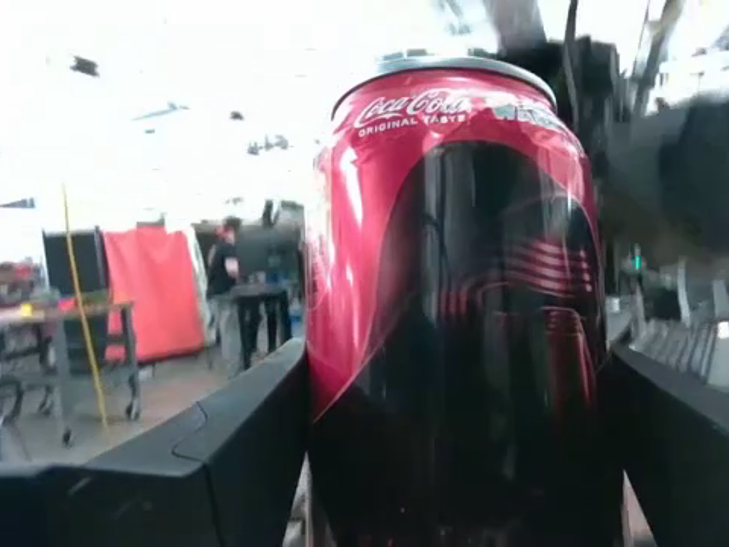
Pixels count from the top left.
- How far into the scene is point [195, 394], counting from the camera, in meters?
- 4.443 meters
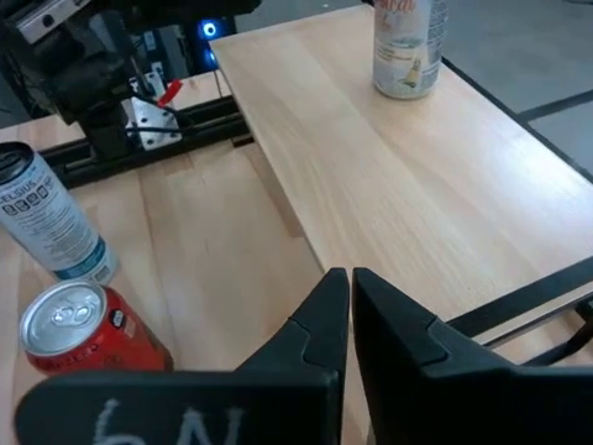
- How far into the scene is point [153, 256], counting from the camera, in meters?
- 0.446 meters
